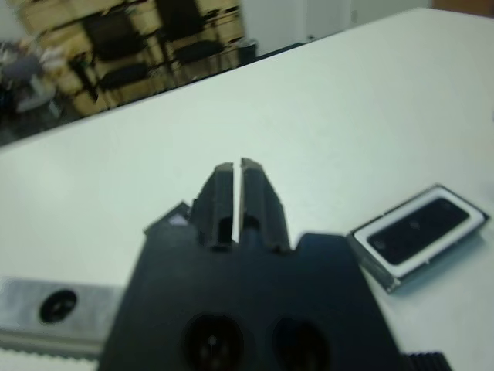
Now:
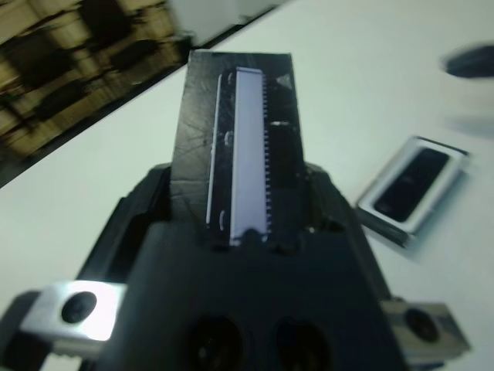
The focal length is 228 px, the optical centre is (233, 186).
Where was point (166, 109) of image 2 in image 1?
[206, 103]
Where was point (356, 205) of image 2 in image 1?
[352, 234]
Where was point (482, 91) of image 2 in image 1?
out of view
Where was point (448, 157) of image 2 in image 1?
[467, 215]
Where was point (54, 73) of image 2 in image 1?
[125, 53]
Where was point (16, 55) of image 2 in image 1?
[95, 29]
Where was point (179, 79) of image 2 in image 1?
[227, 80]
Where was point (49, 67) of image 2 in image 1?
[122, 46]
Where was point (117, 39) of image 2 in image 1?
[188, 35]
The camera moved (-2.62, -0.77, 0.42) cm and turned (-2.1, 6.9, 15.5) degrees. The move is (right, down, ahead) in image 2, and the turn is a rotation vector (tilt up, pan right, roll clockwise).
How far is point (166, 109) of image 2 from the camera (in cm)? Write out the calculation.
Same point in image 1: (206, 103)
Lens distortion: small
With the camera's turn undone = (206, 103) rotated by (2.1, -6.9, -15.5) degrees = (154, 106)
Parallax in x = 154 - 166 = -12 px
Pixels from centre = 154 - 233 = -79 px
Depth = (focal length × move right - pixels from centre × move ahead) / parallax = (228 × (-2.62) - (-79) × 0.42) / (-12) = (-597.36 - (-33.18)) / (-12) = -564.18 / (-12) = 47.0 cm
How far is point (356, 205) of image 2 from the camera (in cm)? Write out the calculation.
Same point in image 1: (352, 234)
Lens distortion: small
With the camera's turn undone = (352, 234) rotated by (2.1, -6.9, -15.5) degrees = (326, 195)
Parallax in x = 326 - 356 = -30 px
Pixels from centre = 326 - 233 = 93 px
Depth = (focal length × move right - pixels from centre × move ahead) / parallax = (228 × (-2.62) - 93 × 0.42) / (-30) = (-597.36 - 39.06) / (-30) = -636.42 / (-30) = 21.2 cm
